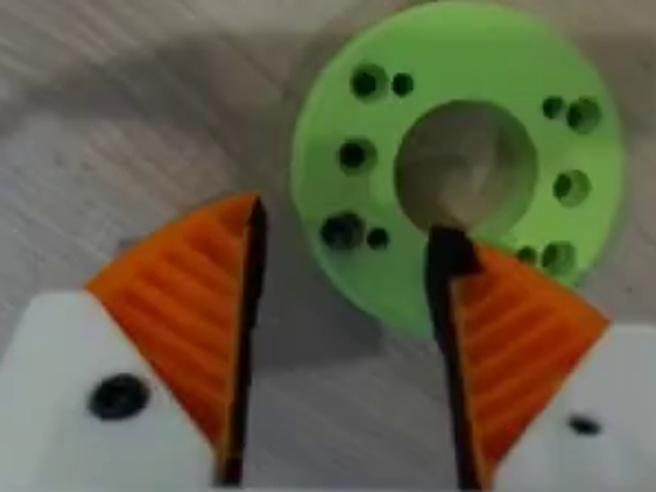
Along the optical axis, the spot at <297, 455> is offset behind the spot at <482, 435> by 93 millimetres.
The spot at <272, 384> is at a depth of 229 millimetres.
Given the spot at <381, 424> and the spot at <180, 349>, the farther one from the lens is the spot at <381, 424>.
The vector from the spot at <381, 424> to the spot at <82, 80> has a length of 126 millimetres.
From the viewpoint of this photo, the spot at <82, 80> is 210 millimetres away.
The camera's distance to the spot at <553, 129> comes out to 206 millimetres.
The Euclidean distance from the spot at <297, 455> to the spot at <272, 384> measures 22 millimetres.
